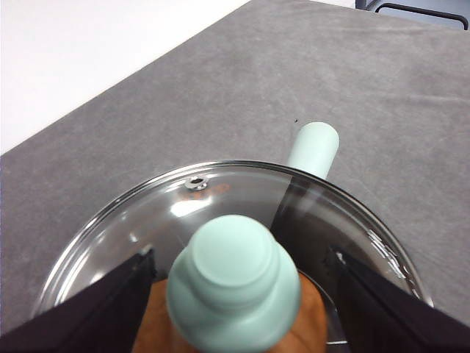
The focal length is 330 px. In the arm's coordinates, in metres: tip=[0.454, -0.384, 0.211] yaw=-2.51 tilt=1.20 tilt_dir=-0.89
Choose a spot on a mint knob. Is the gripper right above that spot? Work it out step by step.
Mint knob: at (234, 283)
Going straight down, the gripper lands at: (243, 257)
Offset right in the picture ≈ -0.001 m
Offset up in the picture ≈ -0.017 m
Picture right, in the arm's axes = (cos(yaw), sin(yaw)) = (cos(-2.51), sin(-2.51)) = (-0.807, -0.590)
Picture up, in the arm's axes = (-sin(yaw), cos(yaw)) = (0.590, -0.807)
Move = offset right * picture right + offset up * picture up = -0.001 * (-0.807, -0.590) + (-0.017) * (0.590, -0.807) = (-0.009, 0.014) m
New position = tip + move = (0.454, -0.384) + (-0.009, 0.014) = (0.445, -0.370) m
Distance to move = sqrt((-0.009)^2 + 0.014^2) = 0.017 m
Lined up (within 0.02 m)? 0.017 < 0.02, so yes
